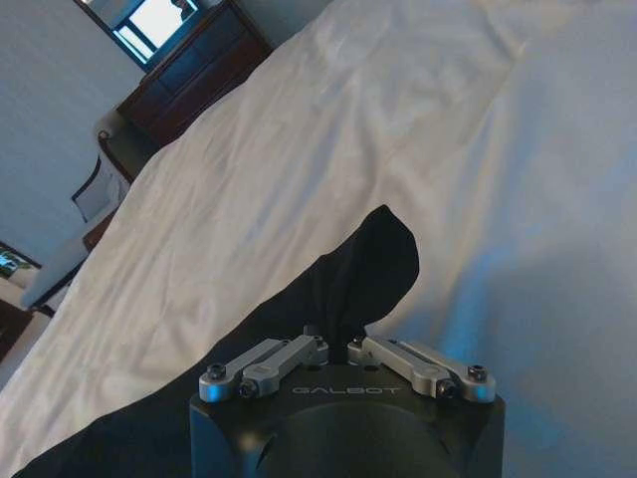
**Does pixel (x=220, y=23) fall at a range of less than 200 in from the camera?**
yes

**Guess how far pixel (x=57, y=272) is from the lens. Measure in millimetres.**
3289 mm, roughly.

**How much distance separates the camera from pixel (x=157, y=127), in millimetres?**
Looks like 2965 mm.

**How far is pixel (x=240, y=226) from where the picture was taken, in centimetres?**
Approximately 55.0 cm.

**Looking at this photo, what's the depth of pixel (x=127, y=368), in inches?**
Roughly 19.4 in.

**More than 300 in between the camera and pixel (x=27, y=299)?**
no

